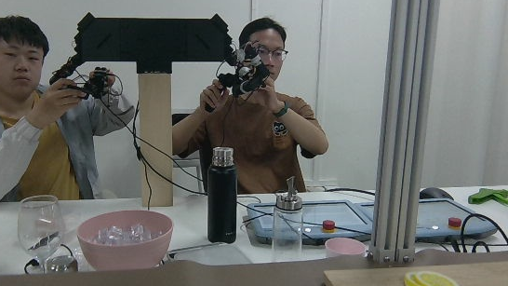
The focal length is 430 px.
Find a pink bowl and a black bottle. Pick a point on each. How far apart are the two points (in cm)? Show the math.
Pink bowl: at (140, 255), depth: about 80.7 cm
Black bottle: at (221, 171), depth: about 100.0 cm
Difference in the image plane: about 21.3 cm
Depth difference = 100.0 - 80.7 = 19.3 cm
Straight-line distance = sqrt(difference in the image plane^2 + depth difference^2) = sqrt(21.3^2 + 19.3^2) = 28.7 cm
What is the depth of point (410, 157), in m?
0.674
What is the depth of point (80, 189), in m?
1.583
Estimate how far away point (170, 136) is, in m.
1.267
